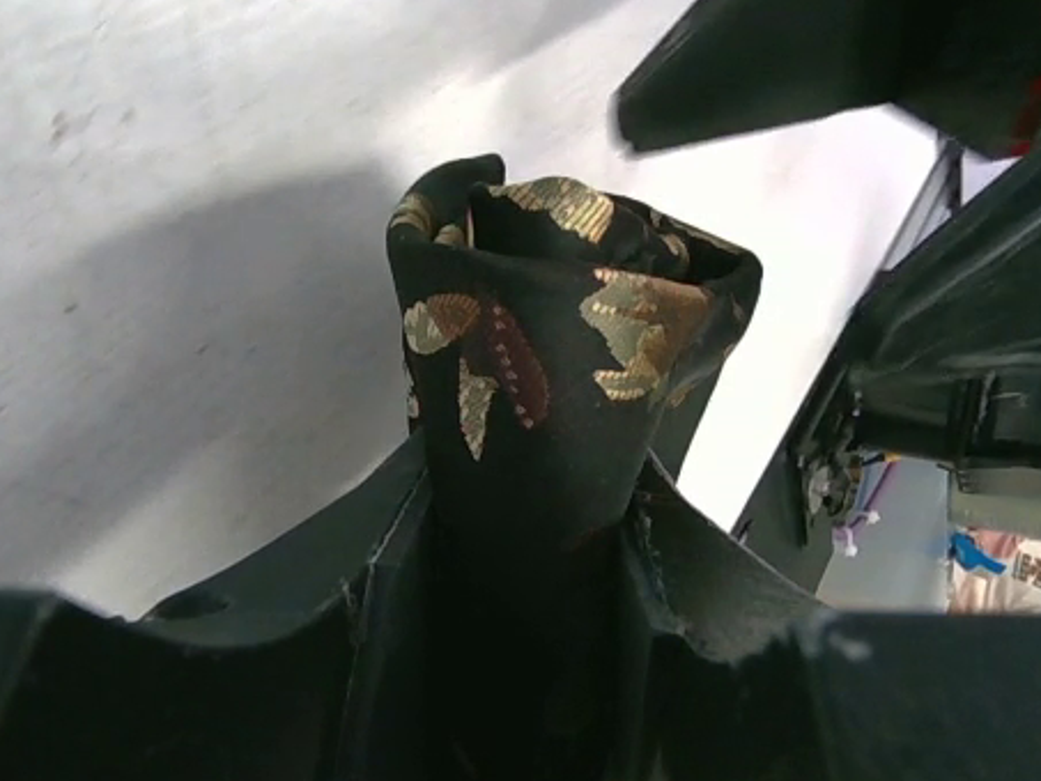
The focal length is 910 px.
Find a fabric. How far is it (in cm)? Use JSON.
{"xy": [566, 313], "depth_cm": 9.3}
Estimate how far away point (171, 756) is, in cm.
4.7
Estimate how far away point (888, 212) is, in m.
0.591
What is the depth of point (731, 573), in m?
0.084
